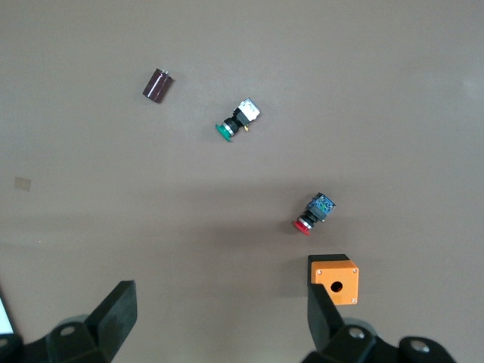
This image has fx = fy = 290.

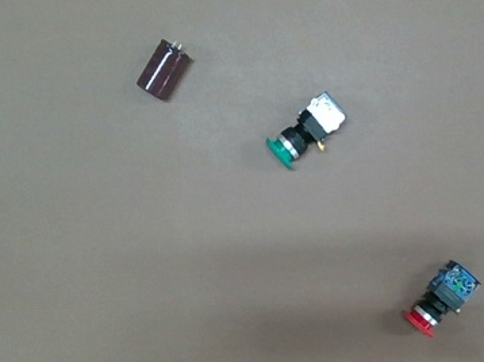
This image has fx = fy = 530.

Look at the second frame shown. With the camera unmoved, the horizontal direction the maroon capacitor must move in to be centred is right.
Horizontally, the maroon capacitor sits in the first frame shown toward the left.
